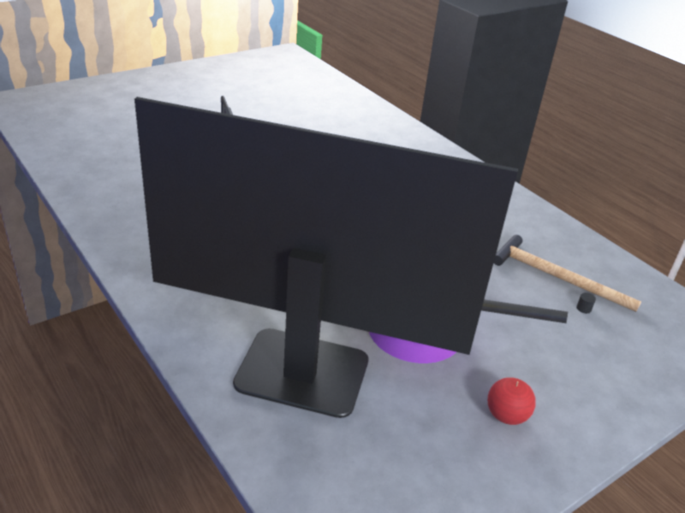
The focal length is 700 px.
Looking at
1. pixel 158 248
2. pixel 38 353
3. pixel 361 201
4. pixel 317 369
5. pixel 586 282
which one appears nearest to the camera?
pixel 361 201

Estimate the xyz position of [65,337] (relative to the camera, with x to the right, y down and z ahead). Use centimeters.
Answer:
(-101.4, 29.6, 258.1)

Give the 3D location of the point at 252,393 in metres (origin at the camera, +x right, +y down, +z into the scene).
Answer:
(-0.157, 0.239, 1.227)

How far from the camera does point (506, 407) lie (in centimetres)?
118.6

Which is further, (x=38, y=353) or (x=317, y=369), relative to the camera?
(x=38, y=353)

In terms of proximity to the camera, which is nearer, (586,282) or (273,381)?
(273,381)

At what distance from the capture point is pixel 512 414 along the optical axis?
1186mm

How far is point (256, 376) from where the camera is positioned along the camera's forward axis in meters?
1.258

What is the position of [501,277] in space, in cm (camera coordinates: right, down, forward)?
(35.4, 4.7, 156.9)

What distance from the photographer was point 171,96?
7.145 feet

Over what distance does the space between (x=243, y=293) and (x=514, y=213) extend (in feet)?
2.813

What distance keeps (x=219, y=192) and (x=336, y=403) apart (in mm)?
417

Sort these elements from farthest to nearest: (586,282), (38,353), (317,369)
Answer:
(38,353)
(586,282)
(317,369)

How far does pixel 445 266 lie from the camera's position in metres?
1.072

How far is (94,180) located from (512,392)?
1.144 meters

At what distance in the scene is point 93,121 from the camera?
2.002 meters

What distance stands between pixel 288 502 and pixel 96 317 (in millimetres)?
1825

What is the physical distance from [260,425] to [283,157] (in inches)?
18.03

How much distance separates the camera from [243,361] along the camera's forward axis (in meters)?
1.286

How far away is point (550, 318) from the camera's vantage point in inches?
49.80

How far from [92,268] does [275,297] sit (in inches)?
19.78

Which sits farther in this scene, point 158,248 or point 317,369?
point 317,369

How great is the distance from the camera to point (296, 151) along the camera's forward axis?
1.021 m
